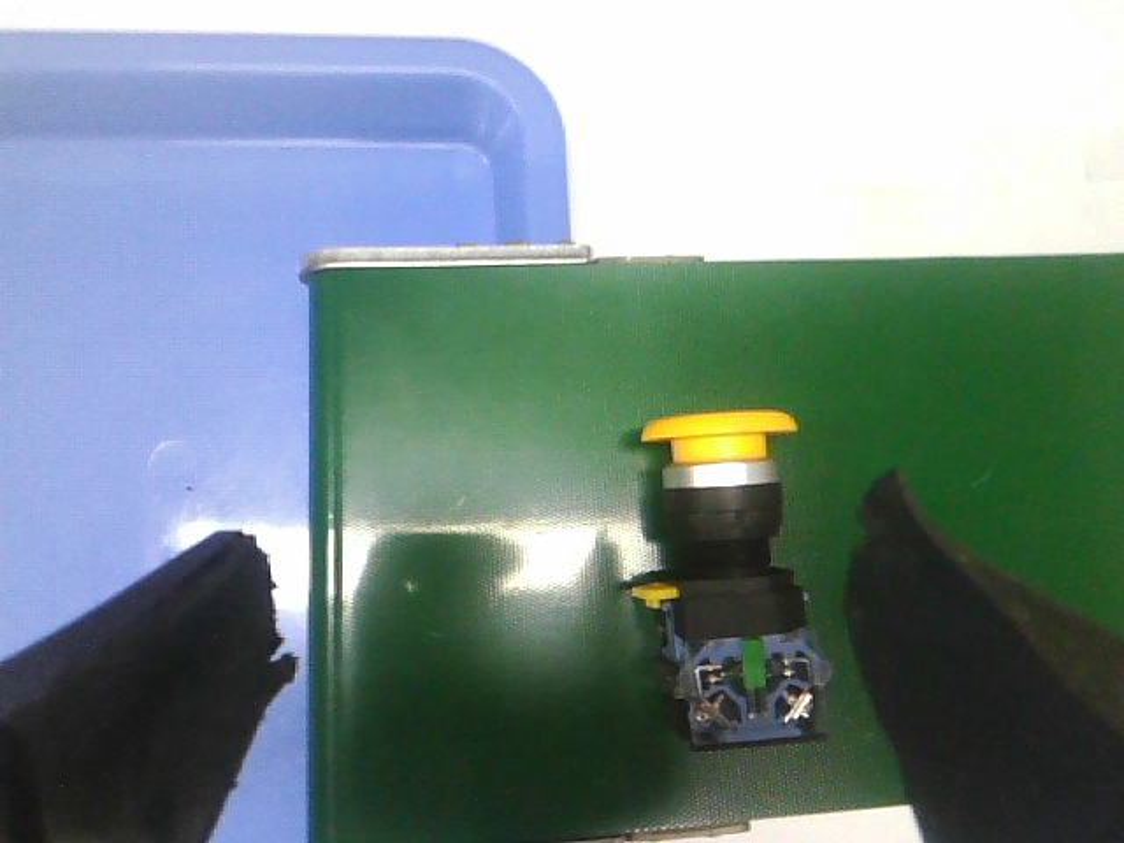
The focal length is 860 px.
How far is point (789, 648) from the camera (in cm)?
20.0
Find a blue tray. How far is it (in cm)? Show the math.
Pixel: (178, 167)
Opposite edges: (284, 37), (284, 633)
Size in pixels = 633 − 37 = 596 px
Actual size ≈ 19.3 cm
Distance from the camera = focal length × actual size ÷ size in pixels = 860 × 19.3 ÷ 596 = 27.8 cm
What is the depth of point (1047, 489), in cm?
24.5
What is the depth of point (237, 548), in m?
0.09
